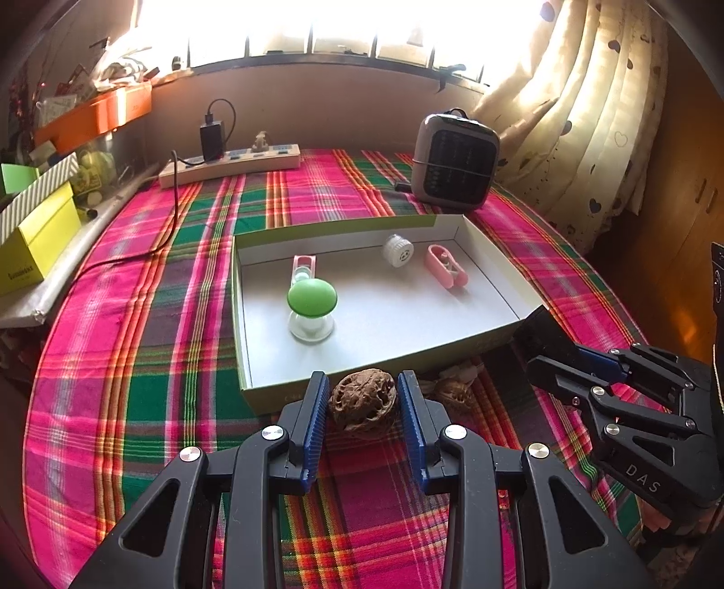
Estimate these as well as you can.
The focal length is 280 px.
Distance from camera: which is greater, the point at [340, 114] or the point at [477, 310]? point at [340, 114]
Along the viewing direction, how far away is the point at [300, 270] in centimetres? 21.1
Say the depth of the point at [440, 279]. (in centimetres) 25.1
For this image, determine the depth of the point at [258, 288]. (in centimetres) 22.1
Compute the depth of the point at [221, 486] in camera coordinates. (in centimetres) 6.2
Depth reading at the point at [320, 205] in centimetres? 33.1
